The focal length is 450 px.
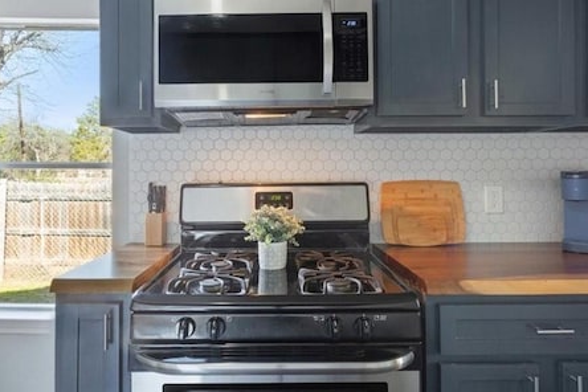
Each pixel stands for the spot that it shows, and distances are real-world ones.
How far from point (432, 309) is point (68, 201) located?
1.77 m

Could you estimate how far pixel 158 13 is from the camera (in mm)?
1560

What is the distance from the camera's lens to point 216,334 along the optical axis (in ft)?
4.30

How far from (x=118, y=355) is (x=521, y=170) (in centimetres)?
181

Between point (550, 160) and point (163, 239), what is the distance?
1775 millimetres

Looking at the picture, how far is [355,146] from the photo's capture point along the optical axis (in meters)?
2.03

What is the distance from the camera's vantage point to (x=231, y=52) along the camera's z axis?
1577mm

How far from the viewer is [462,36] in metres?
1.69

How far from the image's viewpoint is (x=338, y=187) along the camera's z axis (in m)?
1.99

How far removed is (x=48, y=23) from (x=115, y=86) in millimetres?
812

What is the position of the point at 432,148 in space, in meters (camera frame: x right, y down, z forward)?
(0.63, -0.22, 2.05)

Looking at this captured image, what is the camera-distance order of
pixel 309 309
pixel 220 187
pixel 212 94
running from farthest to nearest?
pixel 220 187 → pixel 212 94 → pixel 309 309

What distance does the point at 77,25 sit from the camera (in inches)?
82.5

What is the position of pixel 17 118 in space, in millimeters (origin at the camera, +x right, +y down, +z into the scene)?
(-1391, -390, 2154)

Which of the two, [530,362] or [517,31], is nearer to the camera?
[530,362]

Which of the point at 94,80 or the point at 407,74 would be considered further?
the point at 94,80

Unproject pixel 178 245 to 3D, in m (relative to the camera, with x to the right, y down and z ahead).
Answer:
(-0.51, 0.22, 1.96)

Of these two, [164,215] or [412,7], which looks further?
[164,215]

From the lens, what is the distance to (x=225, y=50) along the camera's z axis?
62.1 inches

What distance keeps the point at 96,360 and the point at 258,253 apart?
0.68 metres

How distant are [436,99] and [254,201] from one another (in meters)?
0.85

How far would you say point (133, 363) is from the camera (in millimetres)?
1345

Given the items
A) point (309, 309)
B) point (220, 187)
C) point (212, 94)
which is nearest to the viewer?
point (309, 309)
